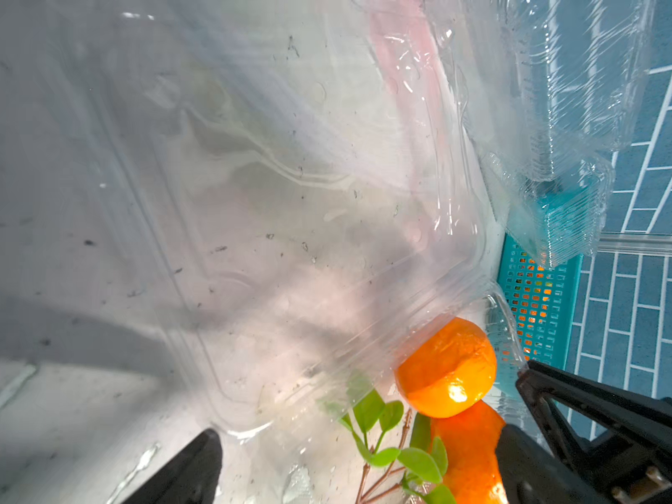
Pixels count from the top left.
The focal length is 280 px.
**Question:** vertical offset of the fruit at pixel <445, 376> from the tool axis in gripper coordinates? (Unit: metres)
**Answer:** Go 0.034 m down.

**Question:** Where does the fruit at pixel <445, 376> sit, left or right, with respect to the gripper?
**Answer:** Right, that's it.

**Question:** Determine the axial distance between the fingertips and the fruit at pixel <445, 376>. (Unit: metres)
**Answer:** Roughly 0.052 m ahead of the tips.

